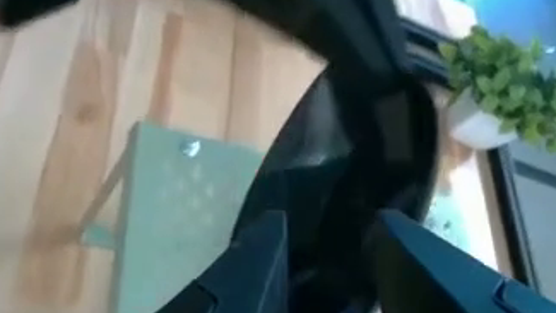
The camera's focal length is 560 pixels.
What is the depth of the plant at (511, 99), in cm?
59.2
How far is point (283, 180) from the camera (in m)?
0.199
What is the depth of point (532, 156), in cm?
234.7
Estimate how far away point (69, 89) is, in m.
0.440
